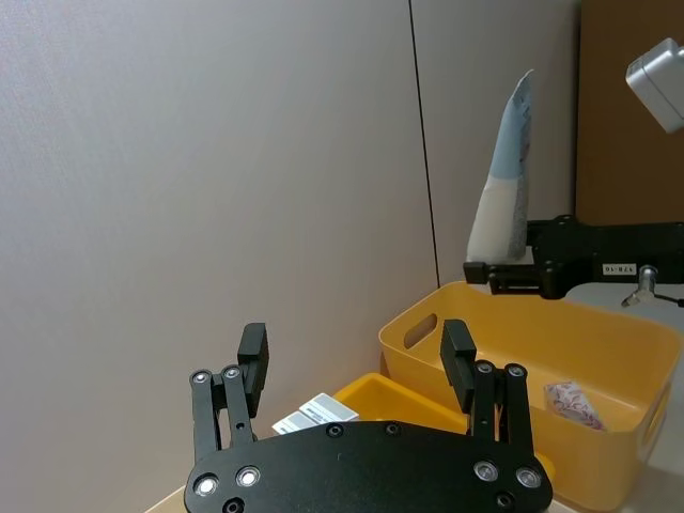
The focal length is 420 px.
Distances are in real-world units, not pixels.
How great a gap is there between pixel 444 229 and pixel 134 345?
1.450ft

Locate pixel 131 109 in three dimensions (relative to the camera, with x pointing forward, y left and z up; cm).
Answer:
(33.3, 16.7, 11.9)

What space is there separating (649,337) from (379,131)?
1.302ft

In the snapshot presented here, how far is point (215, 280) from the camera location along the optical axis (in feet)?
1.335

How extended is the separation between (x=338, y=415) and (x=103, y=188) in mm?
310

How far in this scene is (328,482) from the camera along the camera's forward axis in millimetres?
117

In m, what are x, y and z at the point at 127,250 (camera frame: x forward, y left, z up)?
(0.350, 0.179, 0.006)

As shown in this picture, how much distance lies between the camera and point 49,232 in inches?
12.28

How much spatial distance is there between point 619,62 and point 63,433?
97.0 centimetres

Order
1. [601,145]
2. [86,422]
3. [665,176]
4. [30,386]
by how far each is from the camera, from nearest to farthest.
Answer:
[30,386] → [86,422] → [665,176] → [601,145]

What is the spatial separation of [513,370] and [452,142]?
503mm

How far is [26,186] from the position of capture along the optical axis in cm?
29.8

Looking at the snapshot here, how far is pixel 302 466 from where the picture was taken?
0.122 m

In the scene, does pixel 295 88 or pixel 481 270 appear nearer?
pixel 481 270

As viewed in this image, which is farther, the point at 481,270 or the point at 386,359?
the point at 386,359

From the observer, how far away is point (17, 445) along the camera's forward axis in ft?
1.063

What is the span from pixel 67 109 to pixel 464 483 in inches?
13.69

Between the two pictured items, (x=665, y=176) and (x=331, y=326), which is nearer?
(x=331, y=326)

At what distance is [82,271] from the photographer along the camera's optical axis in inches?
13.05

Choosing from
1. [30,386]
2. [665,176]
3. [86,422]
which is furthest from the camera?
[665,176]

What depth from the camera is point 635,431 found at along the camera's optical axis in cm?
35.2

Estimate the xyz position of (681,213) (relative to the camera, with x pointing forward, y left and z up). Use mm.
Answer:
(760, -622, 82)

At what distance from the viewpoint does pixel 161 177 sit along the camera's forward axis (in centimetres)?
35.7
